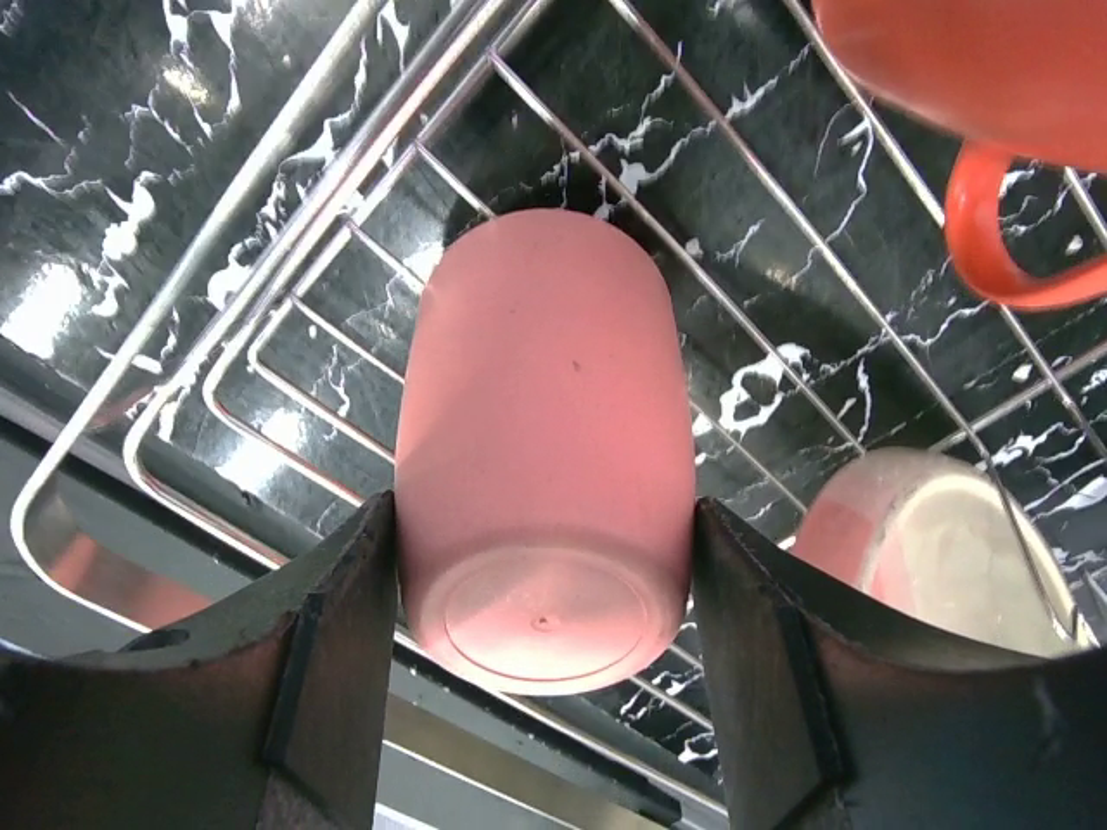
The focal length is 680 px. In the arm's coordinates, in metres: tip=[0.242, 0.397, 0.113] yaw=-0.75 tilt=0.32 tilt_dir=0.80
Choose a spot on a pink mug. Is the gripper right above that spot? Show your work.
Pink mug: at (547, 471)
Spot straight below the gripper: (552, 510)
Offset right in the picture ~ -0.001 m
Offset up in the picture ~ 0.026 m
Picture right, in the arm's axes = (cos(yaw), sin(yaw)) = (cos(-0.75), sin(-0.75)) = (0.732, -0.682)
Picture up, in the arm's axes = (-sin(yaw), cos(yaw)) = (0.682, 0.732)
Move = offset right * picture right + offset up * picture up = -0.001 * (0.732, -0.682) + 0.026 * (0.682, 0.732) = (0.017, 0.020) m
Target = tip + move = (0.242, 0.397) + (0.017, 0.020) = (0.259, 0.417) m
Length of the move = sqrt(0.017**2 + 0.020**2) = 0.026 m
Lined up (within 0.02 m)? 0.026 >= 0.02, so no
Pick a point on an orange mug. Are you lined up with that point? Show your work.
Orange mug: at (1009, 73)
Spot straight below the gripper: (552, 510)
Offset right in the picture ~ 0.070 m
Offset up in the picture ~ 0.086 m
Picture right, in the arm's axes = (cos(yaw), sin(yaw)) = (cos(-0.75), sin(-0.75)) = (0.732, -0.682)
Picture up, in the arm's axes = (-sin(yaw), cos(yaw)) = (0.682, 0.732)
Move = offset right * picture right + offset up * picture up = 0.070 * (0.732, -0.682) + 0.086 * (0.682, 0.732) = (0.110, 0.015) m
Target = tip + move = (0.242, 0.397) + (0.110, 0.015) = (0.352, 0.412) m
Length of the move = sqrt(0.110**2 + 0.015**2) = 0.111 m
Lined up (within 0.02 m)? 0.111 >= 0.02, so no
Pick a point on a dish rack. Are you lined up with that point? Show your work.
Dish rack: at (467, 52)
Spot straight below the gripper: (552, 510)
Offset right in the picture ~ -0.022 m
Offset up in the picture ~ 0.084 m
Picture right, in the arm's axes = (cos(yaw), sin(yaw)) = (cos(-0.75), sin(-0.75)) = (0.732, -0.682)
Picture up, in the arm's axes = (-sin(yaw), cos(yaw)) = (0.682, 0.732)
Move = offset right * picture right + offset up * picture up = -0.022 * (0.732, -0.682) + 0.084 * (0.682, 0.732) = (0.041, 0.076) m
Target = tip + move = (0.242, 0.397) + (0.041, 0.076) = (0.283, 0.473) m
Length of the move = sqrt(0.041**2 + 0.076**2) = 0.086 m
Lined up (within 0.02 m)? 0.086 >= 0.02, so no
